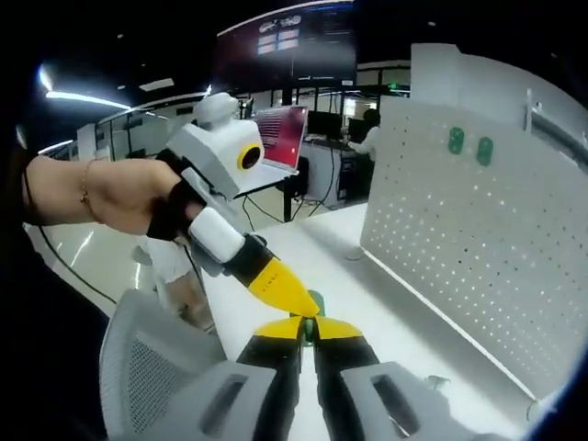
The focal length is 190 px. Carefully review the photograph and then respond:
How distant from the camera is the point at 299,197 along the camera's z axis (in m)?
2.637

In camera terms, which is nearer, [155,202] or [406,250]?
[155,202]

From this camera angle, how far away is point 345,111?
387.9 centimetres

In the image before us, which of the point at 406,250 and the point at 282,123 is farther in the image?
the point at 282,123

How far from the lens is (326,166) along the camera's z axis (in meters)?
2.326

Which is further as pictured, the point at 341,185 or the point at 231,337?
the point at 341,185

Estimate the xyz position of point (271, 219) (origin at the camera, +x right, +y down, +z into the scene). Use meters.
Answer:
(-0.378, -0.072, 2.123)

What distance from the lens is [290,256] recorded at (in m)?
0.460

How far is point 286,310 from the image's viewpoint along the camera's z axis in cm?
11.8

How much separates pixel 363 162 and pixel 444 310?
7.548 feet

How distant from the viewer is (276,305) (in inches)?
4.62

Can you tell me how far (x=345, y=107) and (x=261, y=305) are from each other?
4.662m

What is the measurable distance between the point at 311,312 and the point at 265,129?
2.565 ft

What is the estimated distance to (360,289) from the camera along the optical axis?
377 mm

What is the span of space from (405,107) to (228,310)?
0.499 metres

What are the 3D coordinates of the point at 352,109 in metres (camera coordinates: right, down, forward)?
(1.046, -2.608, 3.722)

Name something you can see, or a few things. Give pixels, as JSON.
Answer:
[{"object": "green hooks", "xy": [485, 152]}]

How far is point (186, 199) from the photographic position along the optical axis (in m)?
0.114
